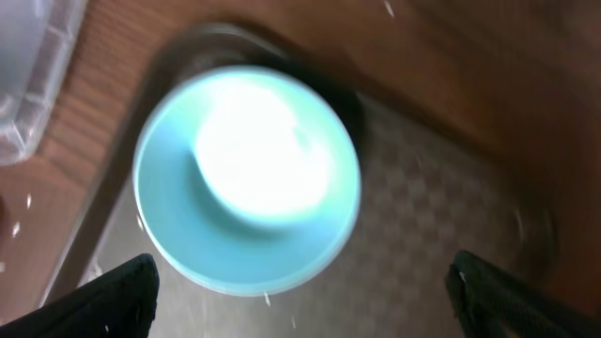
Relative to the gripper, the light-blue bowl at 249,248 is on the left.
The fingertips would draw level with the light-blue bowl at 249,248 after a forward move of 9 centimeters.
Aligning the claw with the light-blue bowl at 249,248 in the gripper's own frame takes 3 centimeters to the left and 6 centimeters down.
